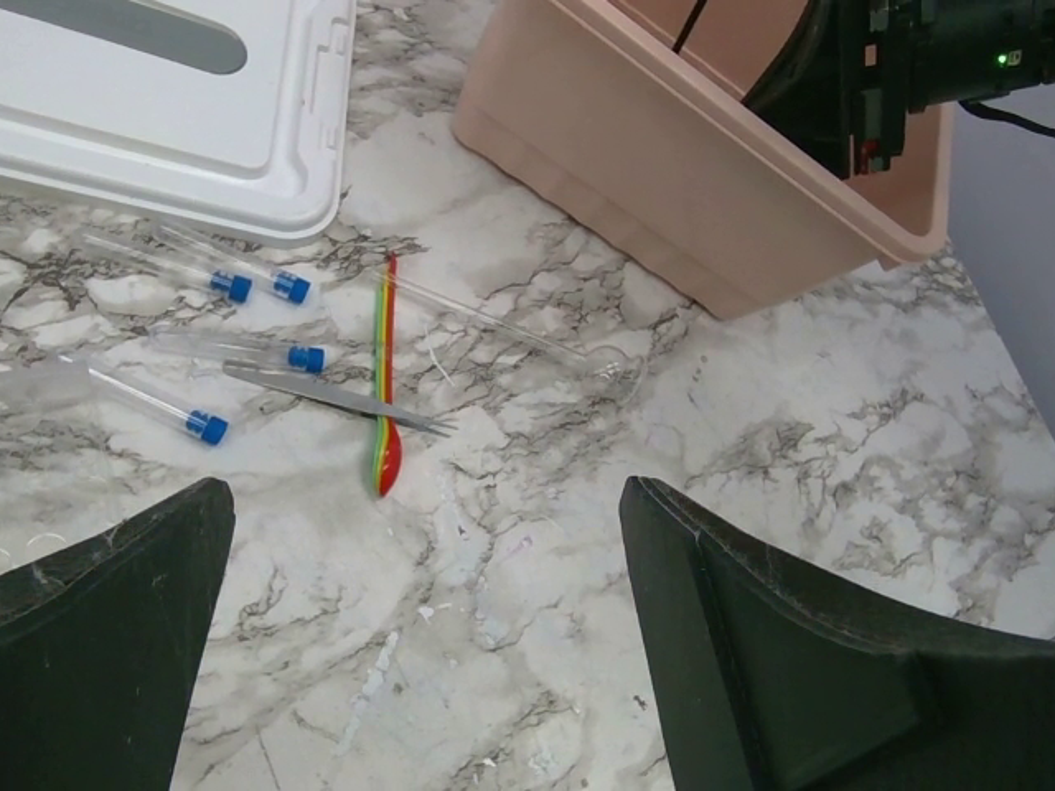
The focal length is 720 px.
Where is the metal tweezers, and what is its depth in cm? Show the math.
Position in the image: (286, 383)
Endpoints: (225, 365), (452, 429)
Span in pixels = sqrt((452 - 225)^2 + (429 - 365)^2) = 236 px
True span ≈ 12.4 cm
Depth = focal length * true span / span in pixels = 720 * 12.4 / 236 = 37.8 cm
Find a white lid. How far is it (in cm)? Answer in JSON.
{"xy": [18, 89], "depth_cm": 34.7}
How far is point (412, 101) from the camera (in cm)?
46.6
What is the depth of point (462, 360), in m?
0.41
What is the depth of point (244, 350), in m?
0.36
